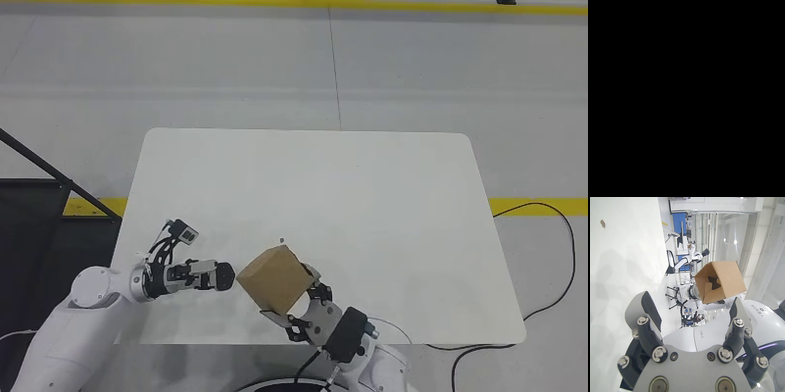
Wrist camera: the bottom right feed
**Question:** Depth estimate for the spot at (742, 323), please. In metres, please. Answer in JSON.
**Answer:** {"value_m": 0.079}

**Question:** i need the depth for the scrap seen at (602, 223)
In metres, please. Answer in JSON.
**Answer:** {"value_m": 0.149}

**Question:** What's the difference between how far the spot at (729, 244) is and how far the counter seen at (619, 251) is from the camera in metres? Answer in JSON.
**Answer:** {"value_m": 5.264}

**Question:** Is the spot at (645, 298) or the carton seen at (729, 278) the nearer one? Answer in JSON.
**Answer:** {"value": "spot at (645, 298)"}

**Question:** Can you estimate how far the scrap seen at (602, 223) is from the spot at (729, 244) in metres? Answer in JSON.
**Answer:** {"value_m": 6.780}

